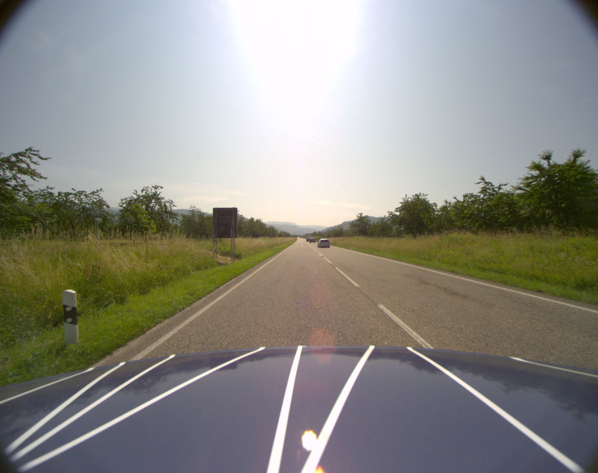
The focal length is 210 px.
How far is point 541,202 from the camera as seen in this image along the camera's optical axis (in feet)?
52.0

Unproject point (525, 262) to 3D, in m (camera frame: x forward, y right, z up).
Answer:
(8.62, 9.29, -1.08)

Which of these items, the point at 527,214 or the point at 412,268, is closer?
the point at 412,268

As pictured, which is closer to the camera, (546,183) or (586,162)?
(586,162)

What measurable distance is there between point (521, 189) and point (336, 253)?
601 inches

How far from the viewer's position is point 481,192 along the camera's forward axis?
2430 cm

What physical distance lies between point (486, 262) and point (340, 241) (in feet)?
120

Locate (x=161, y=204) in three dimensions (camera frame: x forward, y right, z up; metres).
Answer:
(27.22, -17.47, 4.06)

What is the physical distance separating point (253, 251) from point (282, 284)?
13431mm

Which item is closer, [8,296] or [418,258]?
[8,296]

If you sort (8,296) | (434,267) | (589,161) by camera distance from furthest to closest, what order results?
(589,161) > (434,267) > (8,296)

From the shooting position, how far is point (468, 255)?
34.7ft

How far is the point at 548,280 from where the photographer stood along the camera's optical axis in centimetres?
710

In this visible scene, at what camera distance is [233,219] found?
14.7 meters

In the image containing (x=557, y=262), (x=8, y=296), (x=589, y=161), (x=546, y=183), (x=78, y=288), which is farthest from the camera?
(x=546, y=183)

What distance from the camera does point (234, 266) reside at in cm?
1201

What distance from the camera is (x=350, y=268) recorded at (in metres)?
10.9

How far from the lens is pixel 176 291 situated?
6.96m

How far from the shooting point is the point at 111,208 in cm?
2832

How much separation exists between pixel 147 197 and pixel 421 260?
2946 centimetres

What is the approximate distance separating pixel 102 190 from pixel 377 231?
4900cm

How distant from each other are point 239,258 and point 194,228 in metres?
61.8

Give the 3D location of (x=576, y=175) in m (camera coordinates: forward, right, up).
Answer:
(15.55, 20.38, 4.46)
